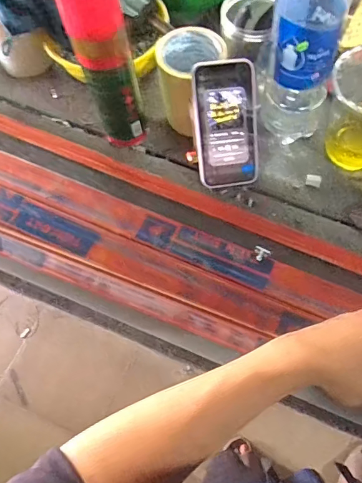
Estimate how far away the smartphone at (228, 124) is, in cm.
56.9
